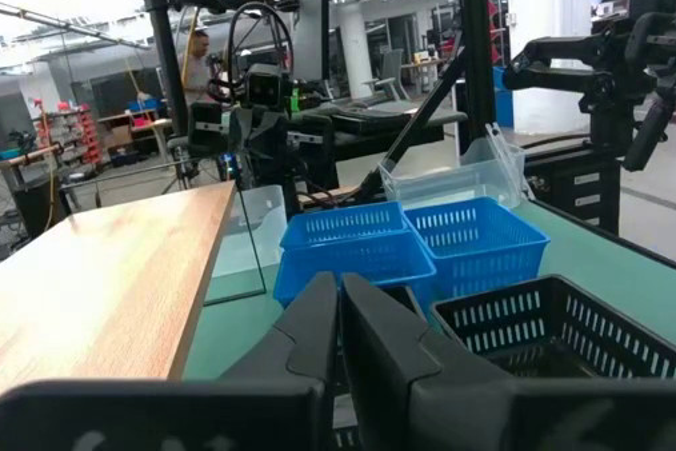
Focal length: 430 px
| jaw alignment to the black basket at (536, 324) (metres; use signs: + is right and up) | 0.202, -0.168 |
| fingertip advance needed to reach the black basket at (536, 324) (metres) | 0.231 |
